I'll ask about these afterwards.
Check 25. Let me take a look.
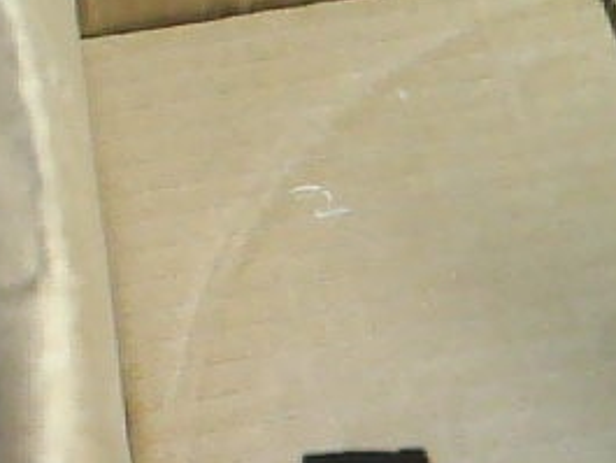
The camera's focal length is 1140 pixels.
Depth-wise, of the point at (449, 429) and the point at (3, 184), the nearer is the point at (3, 184).
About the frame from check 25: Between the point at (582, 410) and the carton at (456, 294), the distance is 0.039 m.
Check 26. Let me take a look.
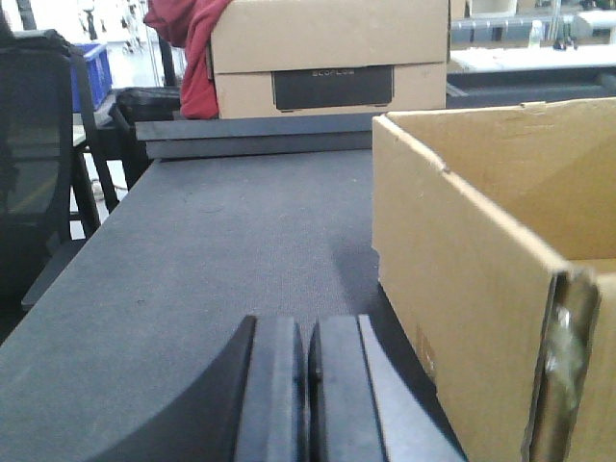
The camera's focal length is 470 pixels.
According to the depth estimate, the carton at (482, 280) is 0.262 m from the camera.
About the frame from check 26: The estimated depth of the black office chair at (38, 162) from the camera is 1.068 m.
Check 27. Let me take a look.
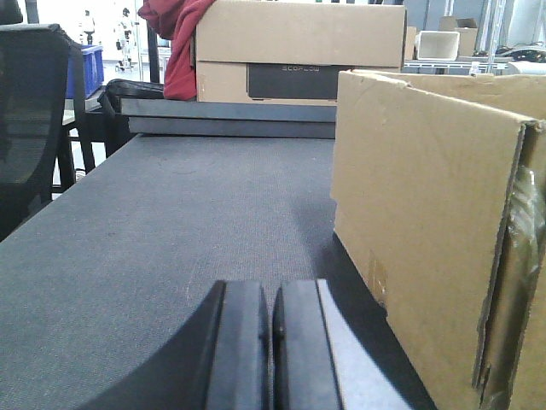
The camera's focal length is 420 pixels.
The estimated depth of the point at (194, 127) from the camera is 0.963 m.
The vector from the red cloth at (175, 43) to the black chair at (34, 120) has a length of 0.419 m.
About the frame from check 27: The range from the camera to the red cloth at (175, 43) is 0.933 m.
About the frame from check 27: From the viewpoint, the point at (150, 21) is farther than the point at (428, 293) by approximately 0.715 m.
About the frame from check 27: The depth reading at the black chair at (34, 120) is 1.054 m.
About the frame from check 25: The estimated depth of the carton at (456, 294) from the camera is 0.294 m.
